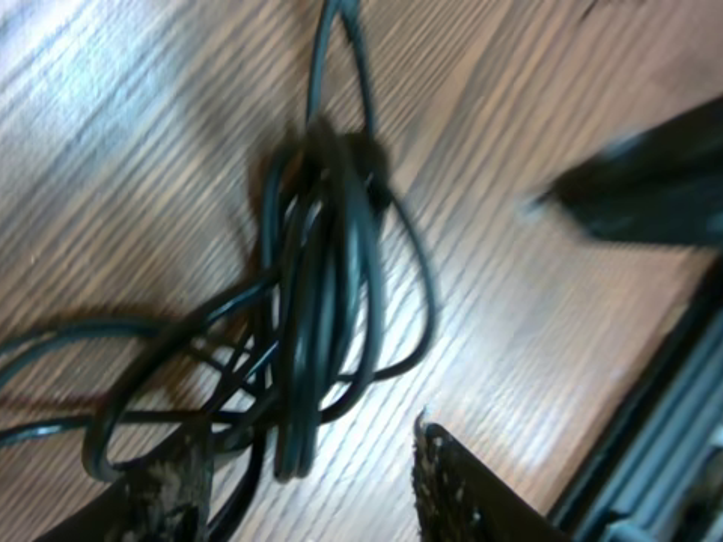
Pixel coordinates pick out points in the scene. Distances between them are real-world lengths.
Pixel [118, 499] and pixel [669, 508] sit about 32.8 cm from each other.
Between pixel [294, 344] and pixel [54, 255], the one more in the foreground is pixel [294, 344].
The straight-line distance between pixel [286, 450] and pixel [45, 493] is 11.3 cm.
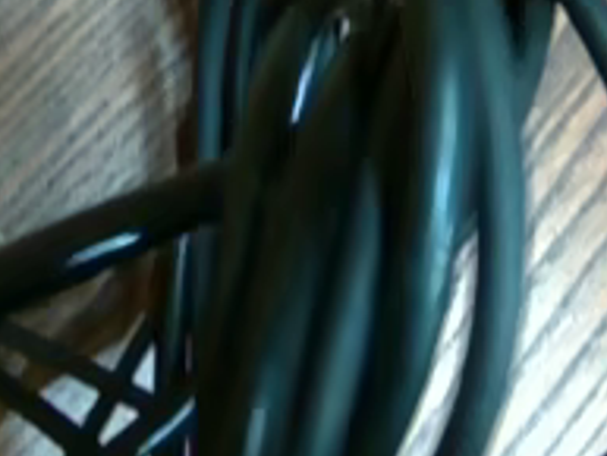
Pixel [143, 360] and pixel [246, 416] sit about 7.2 cm from each other.
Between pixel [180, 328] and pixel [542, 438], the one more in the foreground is pixel [180, 328].
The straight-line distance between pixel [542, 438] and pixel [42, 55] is 11.6 cm.
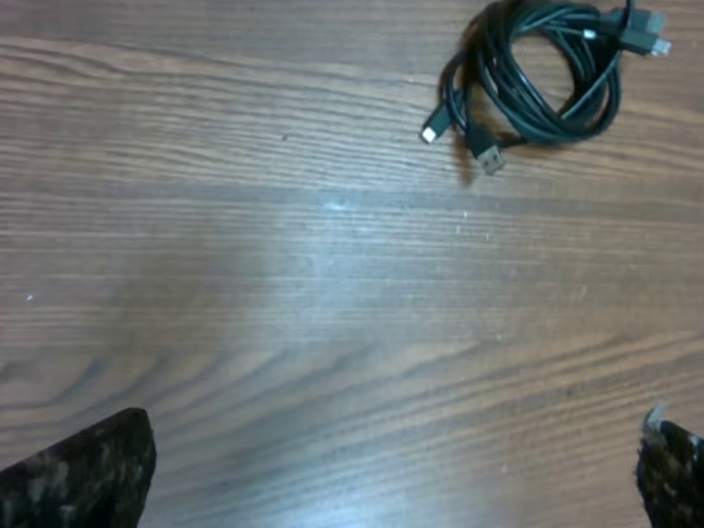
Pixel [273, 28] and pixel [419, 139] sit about 10.4 cm from each other.
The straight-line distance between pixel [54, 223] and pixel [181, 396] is 10.9 cm.
